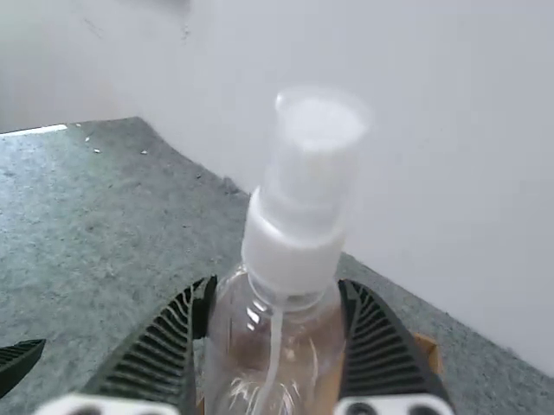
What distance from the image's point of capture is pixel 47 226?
0.434m

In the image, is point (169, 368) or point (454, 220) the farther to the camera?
point (454, 220)

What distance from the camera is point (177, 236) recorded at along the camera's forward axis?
0.461 metres

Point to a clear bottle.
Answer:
(260, 350)

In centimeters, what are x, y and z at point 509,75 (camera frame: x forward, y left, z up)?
(35.5, -21.3, 11.7)

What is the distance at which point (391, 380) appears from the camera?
0.270 ft

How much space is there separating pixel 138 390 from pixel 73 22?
79.6 cm

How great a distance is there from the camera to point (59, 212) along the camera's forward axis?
458 millimetres

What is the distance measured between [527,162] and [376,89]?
0.545ft

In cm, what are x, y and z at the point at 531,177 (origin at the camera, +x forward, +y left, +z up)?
(37.4, -24.4, 2.6)

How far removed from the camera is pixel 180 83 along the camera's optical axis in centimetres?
61.2

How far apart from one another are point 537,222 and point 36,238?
50.8cm

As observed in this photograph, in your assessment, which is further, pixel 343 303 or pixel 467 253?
pixel 467 253

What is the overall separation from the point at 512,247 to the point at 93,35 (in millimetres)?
711

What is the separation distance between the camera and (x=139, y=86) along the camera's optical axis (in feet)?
2.205

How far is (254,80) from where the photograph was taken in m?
0.528

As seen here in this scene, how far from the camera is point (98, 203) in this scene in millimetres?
485

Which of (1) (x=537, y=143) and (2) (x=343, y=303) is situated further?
(1) (x=537, y=143)
